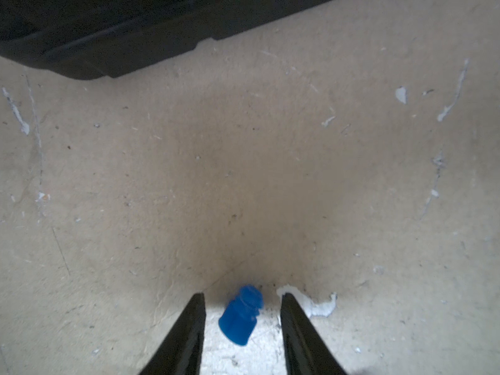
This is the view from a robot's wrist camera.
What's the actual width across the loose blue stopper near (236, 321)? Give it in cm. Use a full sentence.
The loose blue stopper near (236, 321) is approximately 1.5 cm in width.
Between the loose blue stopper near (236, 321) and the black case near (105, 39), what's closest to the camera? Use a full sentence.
Depth-wise, of the loose blue stopper near (236, 321) and the black case near (105, 39), the nearer is the black case.
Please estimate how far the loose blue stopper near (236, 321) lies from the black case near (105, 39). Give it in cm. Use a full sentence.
The segment joining the loose blue stopper near (236, 321) and the black case near (105, 39) has a length of 11.8 cm.
